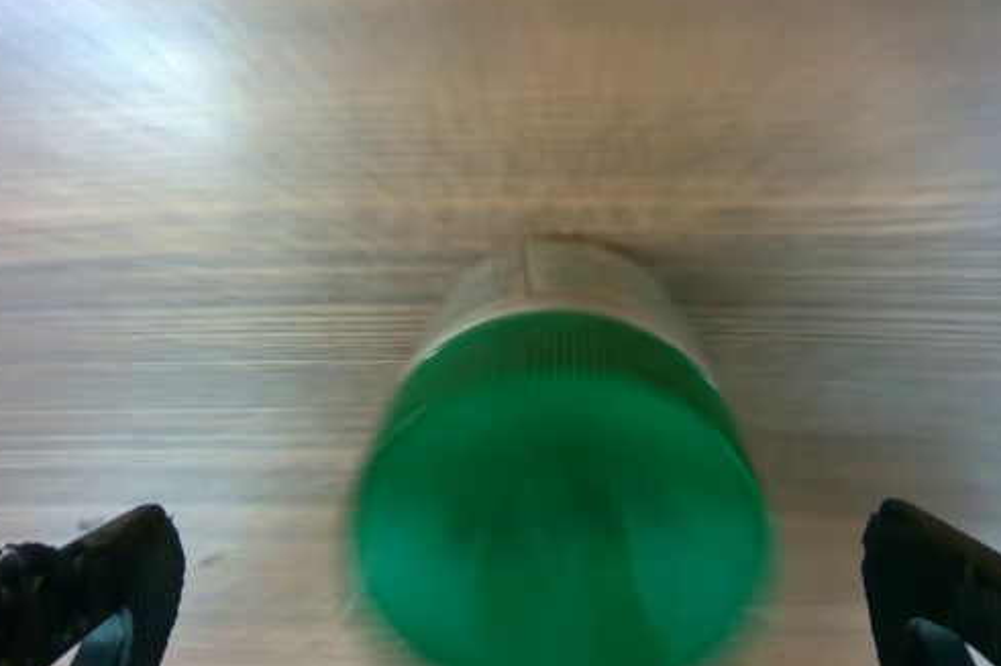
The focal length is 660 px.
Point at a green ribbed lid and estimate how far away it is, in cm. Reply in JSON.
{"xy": [561, 540], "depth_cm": 8.9}
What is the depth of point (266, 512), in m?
0.198
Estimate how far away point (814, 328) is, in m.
0.166
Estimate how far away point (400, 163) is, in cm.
16.2
